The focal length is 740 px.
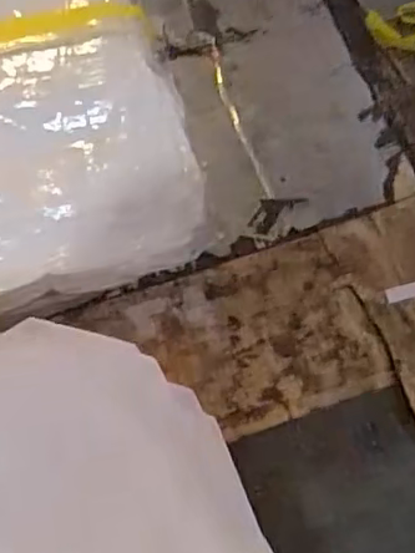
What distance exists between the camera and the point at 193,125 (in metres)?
0.705

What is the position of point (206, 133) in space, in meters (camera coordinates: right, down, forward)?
(-0.001, -0.136, 0.704)

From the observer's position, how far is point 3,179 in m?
0.569

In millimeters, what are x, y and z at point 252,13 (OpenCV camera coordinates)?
(45, -267, 750)

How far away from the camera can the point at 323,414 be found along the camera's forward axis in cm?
61.6

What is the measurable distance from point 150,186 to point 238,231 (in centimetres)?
11.5

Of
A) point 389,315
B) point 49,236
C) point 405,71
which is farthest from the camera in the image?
point 405,71

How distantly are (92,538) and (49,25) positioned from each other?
1.349 feet

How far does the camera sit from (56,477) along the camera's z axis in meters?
0.375

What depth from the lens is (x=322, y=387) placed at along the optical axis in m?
0.625

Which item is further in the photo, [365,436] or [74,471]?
[365,436]

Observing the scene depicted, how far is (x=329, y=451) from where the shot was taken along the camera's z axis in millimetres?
606

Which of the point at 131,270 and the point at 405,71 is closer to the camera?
the point at 131,270

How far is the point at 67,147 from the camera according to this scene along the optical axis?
581 millimetres

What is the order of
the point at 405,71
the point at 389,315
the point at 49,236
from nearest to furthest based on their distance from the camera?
the point at 49,236, the point at 389,315, the point at 405,71

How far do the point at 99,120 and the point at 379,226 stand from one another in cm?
26.9

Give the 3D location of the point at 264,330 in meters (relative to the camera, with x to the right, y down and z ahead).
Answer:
(0.050, 0.047, 0.646)

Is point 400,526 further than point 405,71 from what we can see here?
No

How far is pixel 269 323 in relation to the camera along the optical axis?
0.649m

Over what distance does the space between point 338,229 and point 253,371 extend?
0.502ft

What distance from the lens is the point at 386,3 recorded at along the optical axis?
63.22 inches

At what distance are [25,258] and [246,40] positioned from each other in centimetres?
34.0

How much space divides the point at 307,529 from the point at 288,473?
0.147ft
